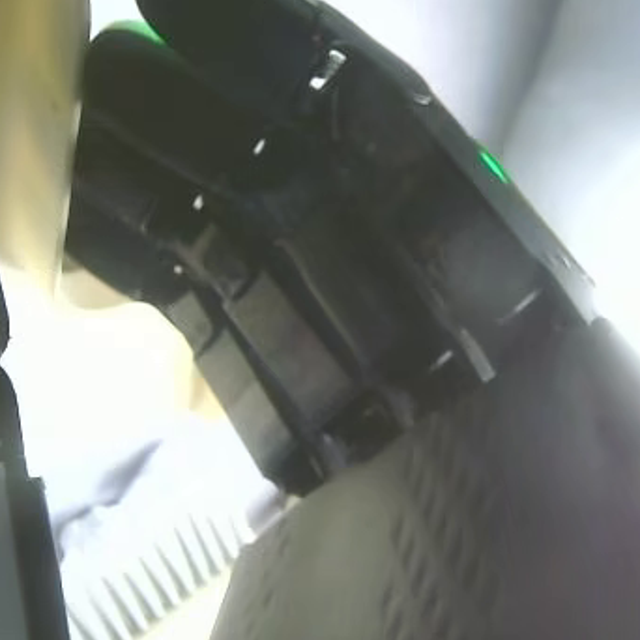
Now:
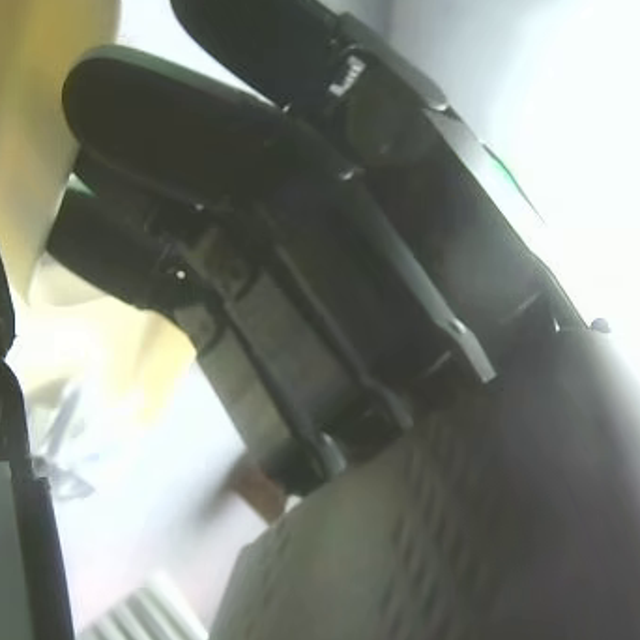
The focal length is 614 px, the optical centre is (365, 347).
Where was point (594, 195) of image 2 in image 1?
out of view
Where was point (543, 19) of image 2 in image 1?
out of view
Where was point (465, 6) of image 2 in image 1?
[582, 129]
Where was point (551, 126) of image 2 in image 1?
[639, 238]
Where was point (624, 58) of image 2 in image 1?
out of view
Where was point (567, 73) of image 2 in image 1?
out of view
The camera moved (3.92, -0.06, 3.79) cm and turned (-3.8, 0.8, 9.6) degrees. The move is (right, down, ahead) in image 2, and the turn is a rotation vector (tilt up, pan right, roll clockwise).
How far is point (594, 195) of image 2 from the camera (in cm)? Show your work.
Match in image 1: out of view, so can't triangulate
Depth ≈ 27.1 cm
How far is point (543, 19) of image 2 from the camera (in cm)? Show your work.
Match in image 1: out of view, so can't triangulate
Depth ≈ 23.3 cm
